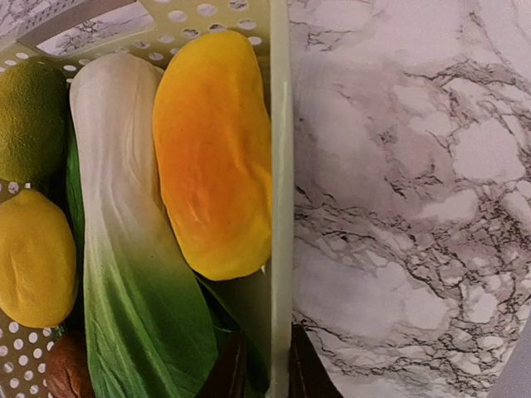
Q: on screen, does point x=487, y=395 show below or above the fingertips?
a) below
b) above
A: a)
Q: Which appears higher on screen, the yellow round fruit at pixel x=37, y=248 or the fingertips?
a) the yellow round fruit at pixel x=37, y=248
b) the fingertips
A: a)
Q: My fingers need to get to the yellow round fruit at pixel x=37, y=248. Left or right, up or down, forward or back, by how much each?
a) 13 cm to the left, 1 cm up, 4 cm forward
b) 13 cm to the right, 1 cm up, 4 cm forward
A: a)
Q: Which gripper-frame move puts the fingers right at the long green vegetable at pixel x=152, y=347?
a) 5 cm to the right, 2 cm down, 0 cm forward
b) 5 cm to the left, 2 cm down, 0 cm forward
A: b)
